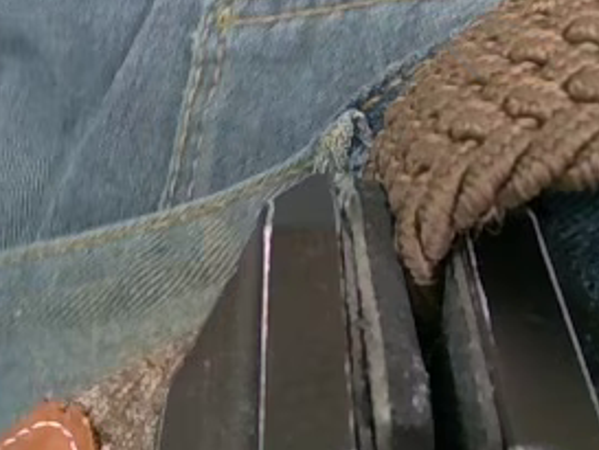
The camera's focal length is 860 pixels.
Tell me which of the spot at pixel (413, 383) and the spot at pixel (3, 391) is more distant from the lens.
The spot at pixel (3, 391)
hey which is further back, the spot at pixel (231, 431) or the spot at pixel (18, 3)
The spot at pixel (18, 3)
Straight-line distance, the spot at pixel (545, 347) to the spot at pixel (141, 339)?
3.1 inches
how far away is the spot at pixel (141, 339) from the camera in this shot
5.1 inches
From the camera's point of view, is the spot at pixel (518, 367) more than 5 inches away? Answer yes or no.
No
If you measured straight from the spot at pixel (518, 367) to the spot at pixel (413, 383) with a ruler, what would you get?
0.3 inches
